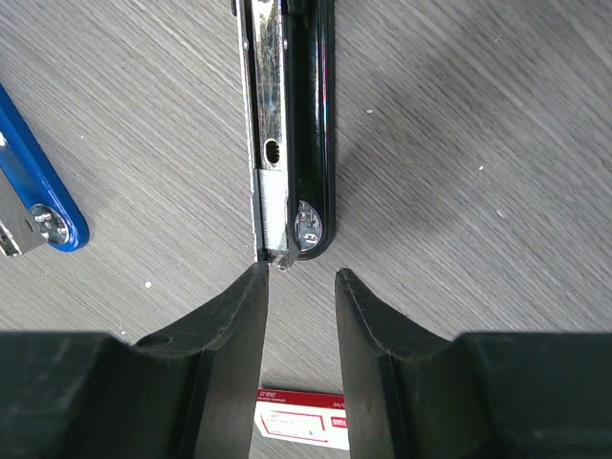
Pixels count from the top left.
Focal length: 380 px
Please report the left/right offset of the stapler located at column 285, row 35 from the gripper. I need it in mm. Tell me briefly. About 5 millimeters left.
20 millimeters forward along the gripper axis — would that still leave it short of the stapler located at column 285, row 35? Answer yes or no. Yes
